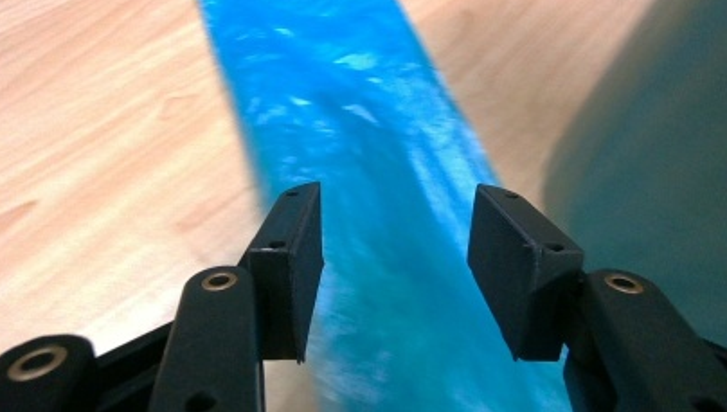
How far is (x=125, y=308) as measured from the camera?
149 millimetres

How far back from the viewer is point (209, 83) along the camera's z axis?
0.667 ft

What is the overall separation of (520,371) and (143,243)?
0.526 feet

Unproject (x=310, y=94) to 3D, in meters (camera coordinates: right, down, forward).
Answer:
(-0.028, -0.059, 0.205)

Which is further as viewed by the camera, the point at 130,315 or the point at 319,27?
the point at 319,27

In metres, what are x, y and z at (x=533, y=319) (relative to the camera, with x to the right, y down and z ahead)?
(0.033, 0.022, 0.077)

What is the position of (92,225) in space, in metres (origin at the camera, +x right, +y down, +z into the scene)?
(-0.114, 0.008, 0.163)

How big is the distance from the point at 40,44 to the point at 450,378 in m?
0.262

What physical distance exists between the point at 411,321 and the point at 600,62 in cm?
20.0

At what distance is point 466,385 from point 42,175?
0.657ft

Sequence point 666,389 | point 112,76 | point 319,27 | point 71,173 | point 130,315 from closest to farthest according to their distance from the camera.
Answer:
point 666,389, point 130,315, point 71,173, point 112,76, point 319,27

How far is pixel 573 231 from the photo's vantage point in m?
0.180

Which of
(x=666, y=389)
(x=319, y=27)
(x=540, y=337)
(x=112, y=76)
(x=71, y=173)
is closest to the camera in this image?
(x=666, y=389)

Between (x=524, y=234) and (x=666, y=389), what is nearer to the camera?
(x=666, y=389)

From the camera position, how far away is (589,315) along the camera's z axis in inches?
2.56

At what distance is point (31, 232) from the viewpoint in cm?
15.9

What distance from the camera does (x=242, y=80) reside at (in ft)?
0.675

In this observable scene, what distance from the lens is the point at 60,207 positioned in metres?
0.166

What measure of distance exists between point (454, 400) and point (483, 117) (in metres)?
0.138

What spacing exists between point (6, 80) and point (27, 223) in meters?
0.087

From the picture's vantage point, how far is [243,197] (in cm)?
17.5

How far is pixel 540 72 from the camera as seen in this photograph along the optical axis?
22.8 cm

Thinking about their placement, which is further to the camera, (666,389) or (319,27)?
(319,27)
